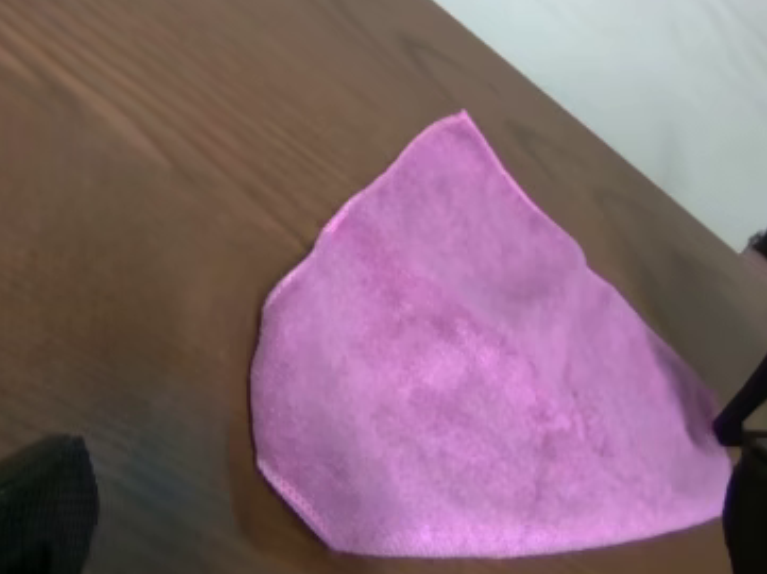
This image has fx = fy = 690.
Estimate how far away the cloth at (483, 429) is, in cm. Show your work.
Real size ≈ 19.1 cm
Opposite edges: (317, 240), (586, 546)
Size in the image = sqrt((586 - 317)^2 + (546 - 240)^2) = 407 px
Distance = focal length * real size / size in the image = 690 * 19.1 / 407 = 32.4 cm
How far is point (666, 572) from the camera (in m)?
0.351
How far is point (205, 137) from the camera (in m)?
0.323
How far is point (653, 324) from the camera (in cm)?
50.5
